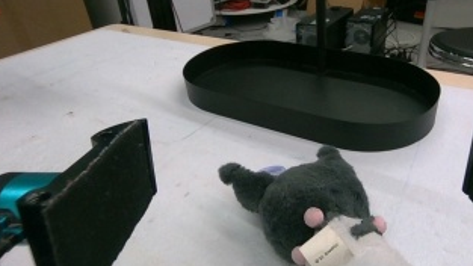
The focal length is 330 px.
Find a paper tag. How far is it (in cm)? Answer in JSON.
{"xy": [325, 250], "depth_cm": 13.9}
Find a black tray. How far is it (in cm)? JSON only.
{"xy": [357, 106], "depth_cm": 35.6}
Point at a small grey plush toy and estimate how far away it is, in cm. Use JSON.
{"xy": [319, 185], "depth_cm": 18.2}
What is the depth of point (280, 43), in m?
0.455
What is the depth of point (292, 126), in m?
0.313
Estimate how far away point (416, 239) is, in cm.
21.0
